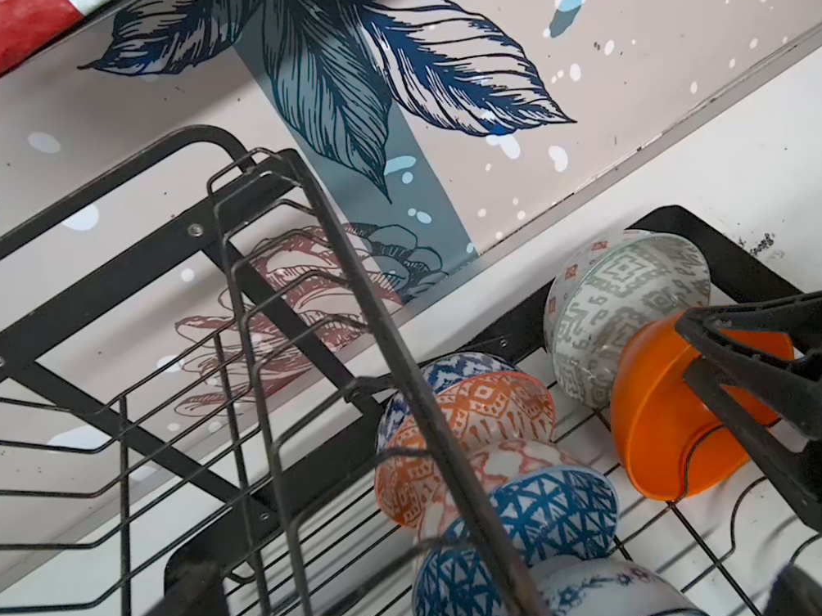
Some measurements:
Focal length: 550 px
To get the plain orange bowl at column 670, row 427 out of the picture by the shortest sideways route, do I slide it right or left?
Right.
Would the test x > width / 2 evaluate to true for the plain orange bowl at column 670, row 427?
Yes.
